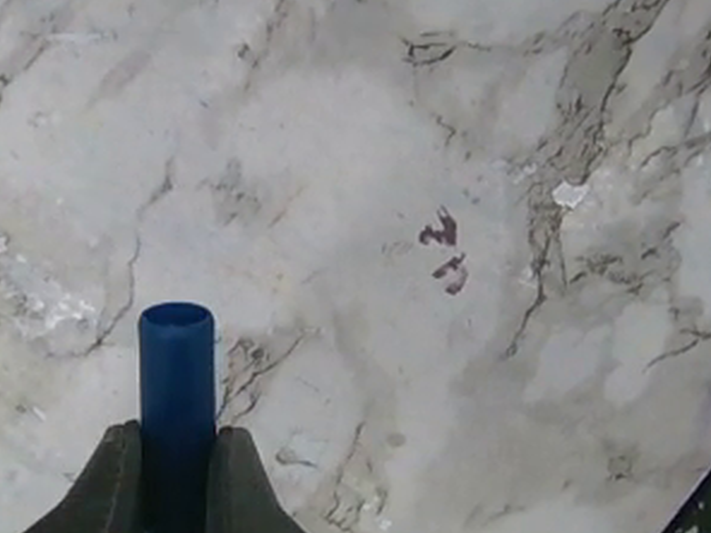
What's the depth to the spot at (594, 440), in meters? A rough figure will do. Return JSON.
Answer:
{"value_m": 0.25}
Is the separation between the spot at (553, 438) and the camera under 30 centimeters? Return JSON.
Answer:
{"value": true}
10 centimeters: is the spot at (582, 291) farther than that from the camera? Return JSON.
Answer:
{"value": true}
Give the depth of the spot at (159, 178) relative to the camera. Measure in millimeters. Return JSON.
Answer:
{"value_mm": 239}
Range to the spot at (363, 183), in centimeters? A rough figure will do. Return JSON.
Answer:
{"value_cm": 24}
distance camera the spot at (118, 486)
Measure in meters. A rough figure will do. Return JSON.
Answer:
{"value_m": 0.11}
